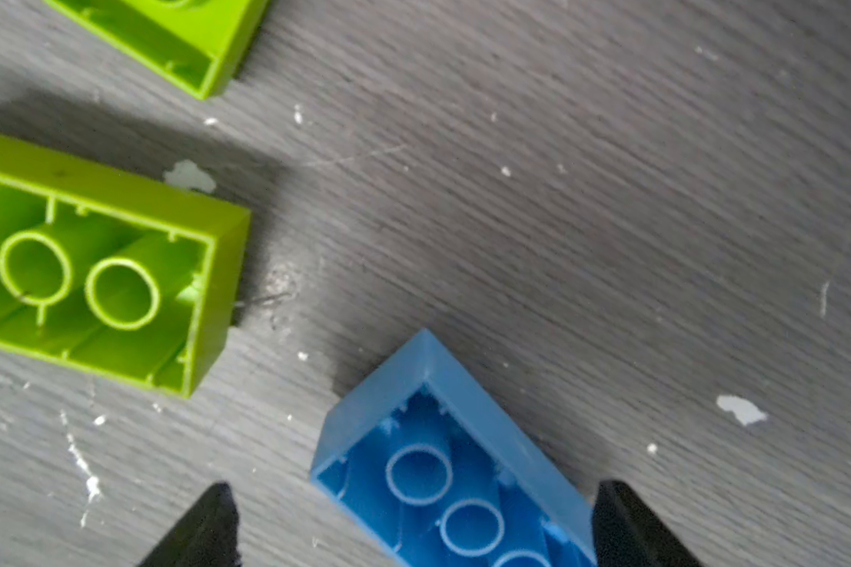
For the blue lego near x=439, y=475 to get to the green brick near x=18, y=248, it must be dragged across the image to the left.
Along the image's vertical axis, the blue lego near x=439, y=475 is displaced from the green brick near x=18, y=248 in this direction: down.
